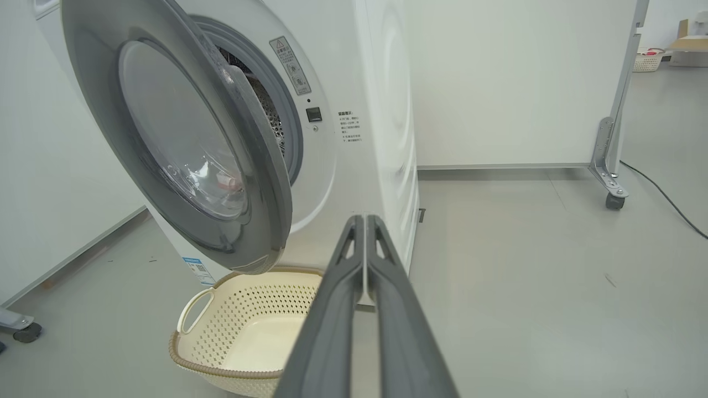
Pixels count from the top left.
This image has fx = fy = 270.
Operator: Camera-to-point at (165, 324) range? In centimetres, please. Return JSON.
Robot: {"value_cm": 63.8}
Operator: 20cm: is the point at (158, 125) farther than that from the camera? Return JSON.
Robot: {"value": true}
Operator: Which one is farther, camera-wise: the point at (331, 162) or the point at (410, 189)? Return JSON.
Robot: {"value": "point at (410, 189)"}
